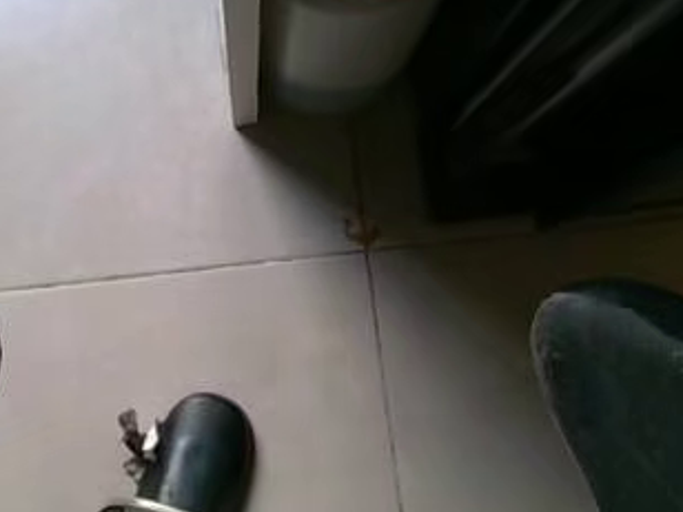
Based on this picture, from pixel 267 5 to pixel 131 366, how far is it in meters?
0.31

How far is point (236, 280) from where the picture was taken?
0.68m

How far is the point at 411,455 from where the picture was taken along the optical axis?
67.3cm

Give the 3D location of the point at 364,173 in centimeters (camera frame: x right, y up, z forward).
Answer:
(1.6, 6.2, 68.7)

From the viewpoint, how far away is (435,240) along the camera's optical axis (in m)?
0.69

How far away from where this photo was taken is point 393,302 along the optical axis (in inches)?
26.81

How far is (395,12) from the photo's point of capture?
1.662 ft

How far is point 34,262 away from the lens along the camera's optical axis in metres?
0.67

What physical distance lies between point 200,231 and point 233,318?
2.78 inches

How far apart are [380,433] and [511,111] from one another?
27.4 centimetres

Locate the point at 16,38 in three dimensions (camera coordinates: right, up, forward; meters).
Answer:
(-0.259, 0.174, 0.680)

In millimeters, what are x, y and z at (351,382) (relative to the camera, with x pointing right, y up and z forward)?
(6, -94, 674)

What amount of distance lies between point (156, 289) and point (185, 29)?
0.21 meters

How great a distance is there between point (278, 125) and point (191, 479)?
10.70 inches

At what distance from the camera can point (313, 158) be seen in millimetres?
686

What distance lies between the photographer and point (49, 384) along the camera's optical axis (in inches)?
25.93

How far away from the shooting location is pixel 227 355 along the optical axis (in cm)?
67.0

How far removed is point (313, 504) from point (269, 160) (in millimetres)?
258

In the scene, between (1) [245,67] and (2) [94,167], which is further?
(2) [94,167]

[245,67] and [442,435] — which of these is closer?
[245,67]
